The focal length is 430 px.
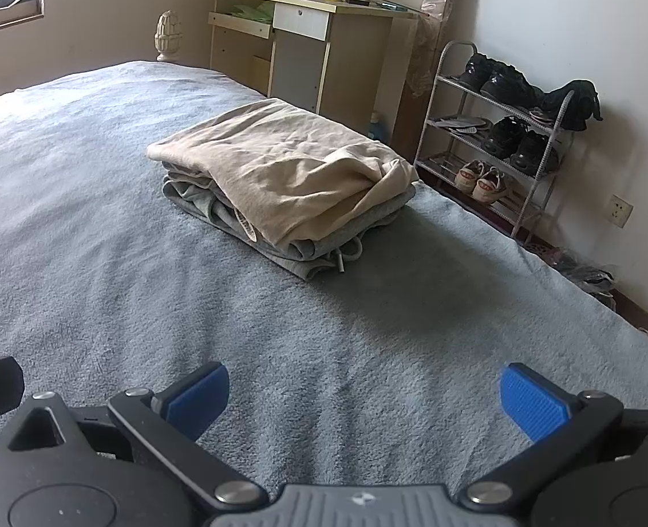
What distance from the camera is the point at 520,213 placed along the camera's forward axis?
1306mm

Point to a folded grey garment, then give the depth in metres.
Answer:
[297, 250], 0.392 metres

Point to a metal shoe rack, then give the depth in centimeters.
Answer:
(552,137), 100.5 centimeters

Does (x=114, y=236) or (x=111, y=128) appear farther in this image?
(x=111, y=128)

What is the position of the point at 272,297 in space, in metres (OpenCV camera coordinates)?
(-0.046, 0.030, 0.381)

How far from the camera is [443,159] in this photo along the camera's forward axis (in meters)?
1.49

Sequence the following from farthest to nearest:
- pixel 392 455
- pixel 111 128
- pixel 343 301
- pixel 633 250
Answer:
pixel 633 250, pixel 111 128, pixel 343 301, pixel 392 455

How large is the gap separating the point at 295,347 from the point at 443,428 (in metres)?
0.13

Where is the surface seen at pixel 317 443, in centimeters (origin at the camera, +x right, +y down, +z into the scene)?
(-0.6, 12.3, 27.6)

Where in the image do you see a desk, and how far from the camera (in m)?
(310, 27), 1.300 m

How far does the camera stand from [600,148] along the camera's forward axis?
1124 millimetres

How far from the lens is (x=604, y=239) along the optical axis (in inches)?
47.96

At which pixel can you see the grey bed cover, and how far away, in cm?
[68,232], 42.4 cm

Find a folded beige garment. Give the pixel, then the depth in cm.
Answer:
(287, 169), 39.7 cm

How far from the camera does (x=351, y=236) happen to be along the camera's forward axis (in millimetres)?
421

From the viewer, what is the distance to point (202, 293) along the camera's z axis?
1.230 feet

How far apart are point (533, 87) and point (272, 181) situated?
1145 mm

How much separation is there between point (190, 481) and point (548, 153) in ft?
3.98

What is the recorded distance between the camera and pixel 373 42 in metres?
1.43

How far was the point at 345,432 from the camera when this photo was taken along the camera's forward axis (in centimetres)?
28.6

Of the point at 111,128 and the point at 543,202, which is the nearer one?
the point at 111,128

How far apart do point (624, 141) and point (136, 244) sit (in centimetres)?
133.8
